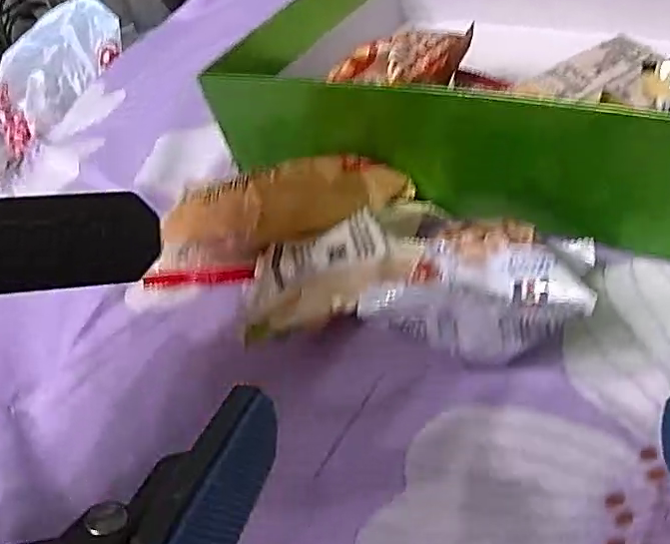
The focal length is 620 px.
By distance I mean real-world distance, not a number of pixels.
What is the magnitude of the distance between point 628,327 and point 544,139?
0.255 ft

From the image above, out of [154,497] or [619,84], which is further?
[619,84]

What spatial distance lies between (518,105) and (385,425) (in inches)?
4.95

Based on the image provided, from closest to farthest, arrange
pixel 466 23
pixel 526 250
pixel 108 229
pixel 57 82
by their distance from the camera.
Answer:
pixel 108 229 → pixel 526 250 → pixel 466 23 → pixel 57 82

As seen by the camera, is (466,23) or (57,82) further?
(57,82)

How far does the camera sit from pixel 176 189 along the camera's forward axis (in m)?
0.371

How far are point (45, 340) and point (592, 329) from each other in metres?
0.274

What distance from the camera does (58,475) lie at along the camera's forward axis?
24.2cm

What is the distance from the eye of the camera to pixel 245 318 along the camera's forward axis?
0.236 meters

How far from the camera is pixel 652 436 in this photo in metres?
0.175

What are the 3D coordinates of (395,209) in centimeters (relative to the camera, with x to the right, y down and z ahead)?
(2.6, -2.7, 26.4)

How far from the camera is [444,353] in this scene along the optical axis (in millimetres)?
229

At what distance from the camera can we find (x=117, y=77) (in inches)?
21.30

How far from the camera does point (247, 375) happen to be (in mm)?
254

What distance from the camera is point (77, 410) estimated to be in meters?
0.267

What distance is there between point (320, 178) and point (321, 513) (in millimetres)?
131

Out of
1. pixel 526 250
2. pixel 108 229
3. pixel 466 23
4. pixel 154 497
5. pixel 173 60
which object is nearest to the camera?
pixel 154 497

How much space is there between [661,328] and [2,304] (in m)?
0.363

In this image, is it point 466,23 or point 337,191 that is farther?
point 466,23

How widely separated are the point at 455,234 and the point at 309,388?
0.282 ft

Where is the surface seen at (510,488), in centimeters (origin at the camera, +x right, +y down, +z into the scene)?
(5.3, 7.0, 18.2)

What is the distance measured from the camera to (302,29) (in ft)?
1.189

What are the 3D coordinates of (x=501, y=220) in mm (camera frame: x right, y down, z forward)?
(72, -23, 260)
